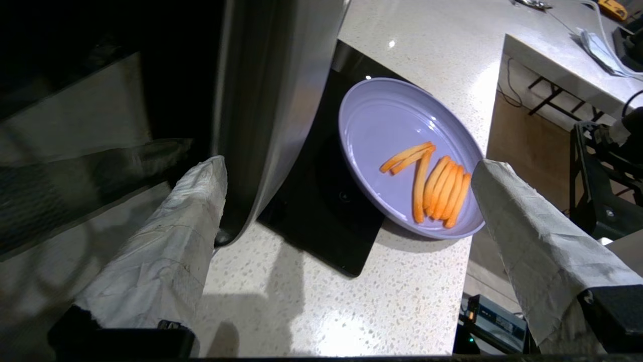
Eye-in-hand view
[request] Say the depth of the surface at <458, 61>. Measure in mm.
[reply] 565 millimeters
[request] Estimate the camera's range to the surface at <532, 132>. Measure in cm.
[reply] 191.8 centimeters
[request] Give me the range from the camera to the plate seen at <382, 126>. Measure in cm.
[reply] 37.6 centimeters
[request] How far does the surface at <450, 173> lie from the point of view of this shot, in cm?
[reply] 37.5 centimeters
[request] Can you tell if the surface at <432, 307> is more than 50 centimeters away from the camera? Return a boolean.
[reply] False
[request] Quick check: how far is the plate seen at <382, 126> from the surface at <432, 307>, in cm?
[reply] 19.9 centimeters
